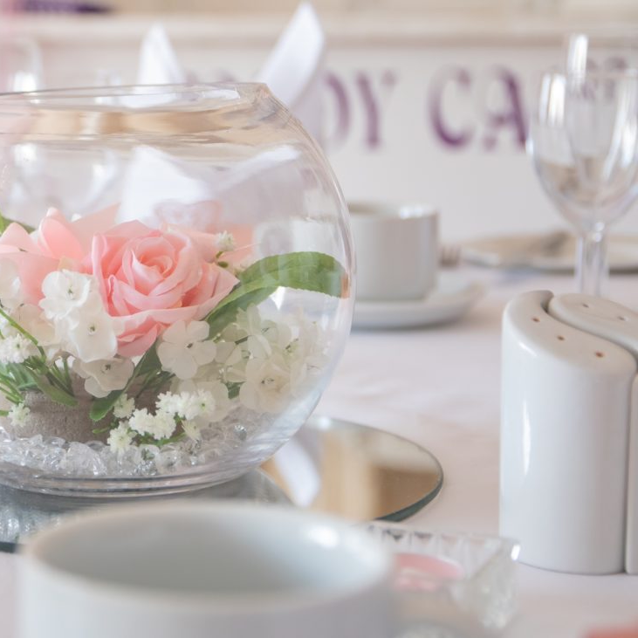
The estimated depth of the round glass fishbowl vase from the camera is 78.8 cm.
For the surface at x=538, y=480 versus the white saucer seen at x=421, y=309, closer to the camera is the surface at x=538, y=480.
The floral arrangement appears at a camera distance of 78.0 cm.
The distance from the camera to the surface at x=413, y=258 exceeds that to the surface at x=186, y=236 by 40.3 cm.
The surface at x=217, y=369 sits 80.0 cm from the camera.
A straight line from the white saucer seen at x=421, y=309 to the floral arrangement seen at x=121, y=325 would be 46.4 cm long.
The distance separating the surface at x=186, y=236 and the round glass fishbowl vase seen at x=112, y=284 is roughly 4.3 cm.
